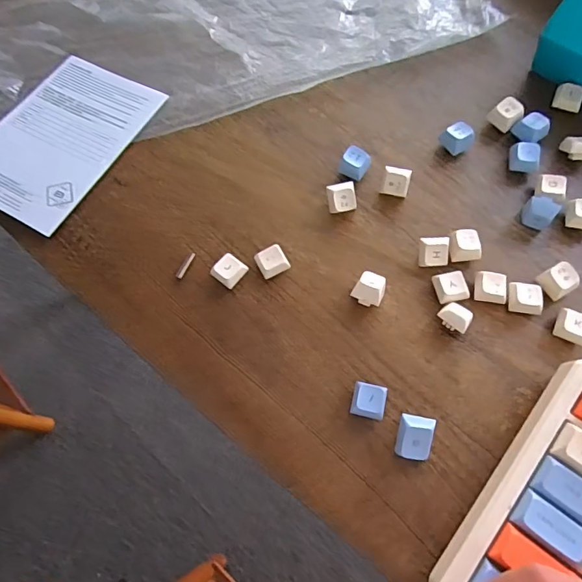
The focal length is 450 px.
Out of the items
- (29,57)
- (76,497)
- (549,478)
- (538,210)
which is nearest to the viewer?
(549,478)

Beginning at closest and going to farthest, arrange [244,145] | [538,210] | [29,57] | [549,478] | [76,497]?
[549,478], [538,210], [244,145], [29,57], [76,497]

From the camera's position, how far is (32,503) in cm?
92.1

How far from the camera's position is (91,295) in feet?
0.972

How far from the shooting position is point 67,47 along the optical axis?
0.375 metres

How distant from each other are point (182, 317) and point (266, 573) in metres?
0.783

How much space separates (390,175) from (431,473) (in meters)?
0.181

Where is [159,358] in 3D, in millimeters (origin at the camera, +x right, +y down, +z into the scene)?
(-80, 41, 277)

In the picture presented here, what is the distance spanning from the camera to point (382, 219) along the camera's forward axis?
303 millimetres

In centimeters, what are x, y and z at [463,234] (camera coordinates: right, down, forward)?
(10.5, -3.4, 27.6)

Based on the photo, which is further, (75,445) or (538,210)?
(75,445)

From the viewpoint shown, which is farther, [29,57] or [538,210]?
[29,57]

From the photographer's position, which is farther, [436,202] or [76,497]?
[76,497]

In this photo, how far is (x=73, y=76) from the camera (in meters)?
0.365

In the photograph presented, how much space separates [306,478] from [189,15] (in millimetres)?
373

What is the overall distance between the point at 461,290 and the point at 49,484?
3.254 ft

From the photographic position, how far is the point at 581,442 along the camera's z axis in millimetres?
212

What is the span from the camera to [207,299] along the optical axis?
29.0 centimetres

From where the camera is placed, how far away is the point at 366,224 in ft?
0.990

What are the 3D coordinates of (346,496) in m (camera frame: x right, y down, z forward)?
(0.030, 0.110, 0.242)

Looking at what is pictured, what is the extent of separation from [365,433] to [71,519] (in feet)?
3.007

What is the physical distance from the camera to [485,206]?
30.3 centimetres

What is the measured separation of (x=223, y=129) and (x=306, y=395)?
20.7 centimetres
